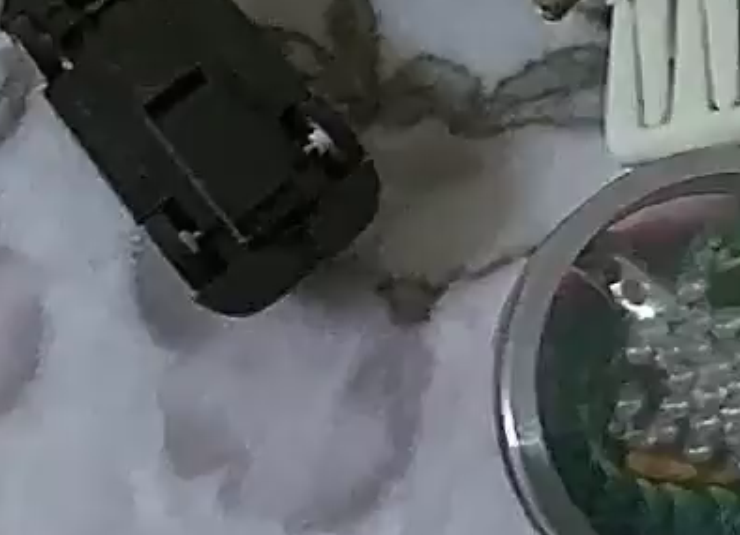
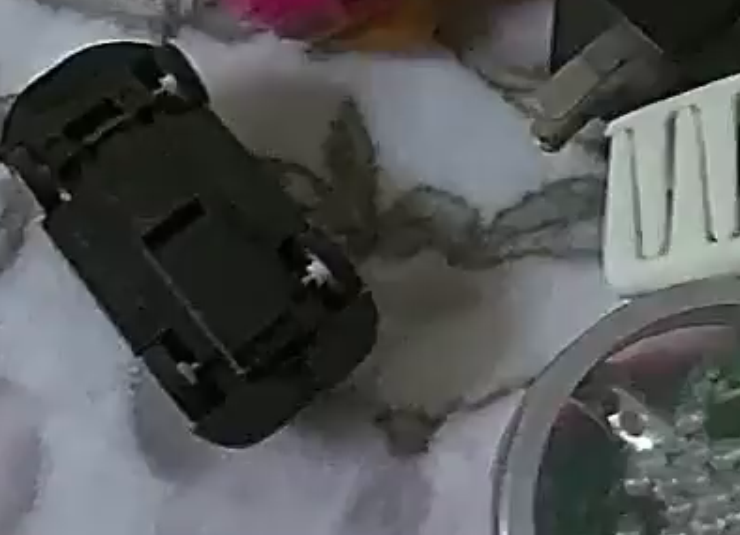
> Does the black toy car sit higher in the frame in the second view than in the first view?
no
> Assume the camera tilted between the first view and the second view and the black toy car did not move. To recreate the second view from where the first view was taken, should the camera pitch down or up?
up
